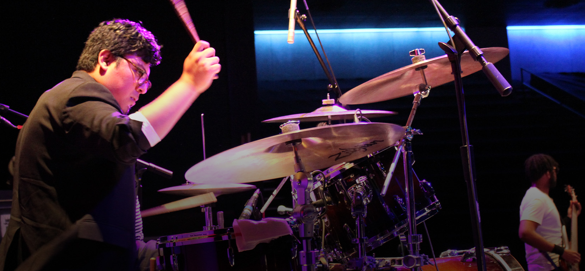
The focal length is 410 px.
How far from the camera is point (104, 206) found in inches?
47.9

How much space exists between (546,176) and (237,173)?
2902 millimetres

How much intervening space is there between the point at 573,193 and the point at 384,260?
108 inches

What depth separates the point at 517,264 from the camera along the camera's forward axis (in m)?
2.44

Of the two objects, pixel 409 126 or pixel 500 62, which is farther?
pixel 500 62

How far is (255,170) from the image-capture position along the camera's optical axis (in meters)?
1.96

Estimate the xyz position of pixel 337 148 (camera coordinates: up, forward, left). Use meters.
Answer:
(-0.06, 2.00, -0.22)

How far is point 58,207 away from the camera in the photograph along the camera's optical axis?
1.20 metres

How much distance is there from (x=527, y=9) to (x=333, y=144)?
566 centimetres

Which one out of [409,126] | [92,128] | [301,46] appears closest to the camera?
[92,128]

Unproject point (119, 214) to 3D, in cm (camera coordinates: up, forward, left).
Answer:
(-24, 125, 53)

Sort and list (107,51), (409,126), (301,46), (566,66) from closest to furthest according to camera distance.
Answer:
(107,51) → (409,126) → (301,46) → (566,66)

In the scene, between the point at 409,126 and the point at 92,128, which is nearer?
the point at 92,128

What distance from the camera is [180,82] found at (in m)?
1.27

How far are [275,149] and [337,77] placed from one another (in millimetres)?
4617

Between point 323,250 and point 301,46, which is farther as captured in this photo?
point 301,46

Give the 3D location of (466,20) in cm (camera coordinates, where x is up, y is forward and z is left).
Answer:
(180, 634, -272)

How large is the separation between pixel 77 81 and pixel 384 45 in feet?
19.3

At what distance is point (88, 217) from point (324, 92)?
4.86 m

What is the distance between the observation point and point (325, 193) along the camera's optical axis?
246 centimetres

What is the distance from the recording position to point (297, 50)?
610 cm

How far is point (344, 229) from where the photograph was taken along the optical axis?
2315 millimetres

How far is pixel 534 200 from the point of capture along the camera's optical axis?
3.42 m
